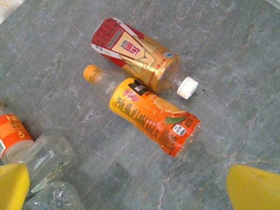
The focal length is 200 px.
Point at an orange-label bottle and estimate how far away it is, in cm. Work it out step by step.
Position in the image: (155, 117)
Edge pixels: (117, 87), (186, 138)
Size in pixels = sqrt((186 - 117)^2 + (138 - 87)^2) = 86 px
Real size ≈ 12.0 cm
Depth = focal length * real size / size in pixels = 200 * 12.0 / 86 = 27.9 cm
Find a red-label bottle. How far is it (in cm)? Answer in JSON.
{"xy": [135, 54], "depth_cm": 29.6}
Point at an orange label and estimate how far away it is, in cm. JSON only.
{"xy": [7, 135], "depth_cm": 34.6}
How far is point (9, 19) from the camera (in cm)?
50.8
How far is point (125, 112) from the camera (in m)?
0.291
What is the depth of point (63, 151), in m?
0.326
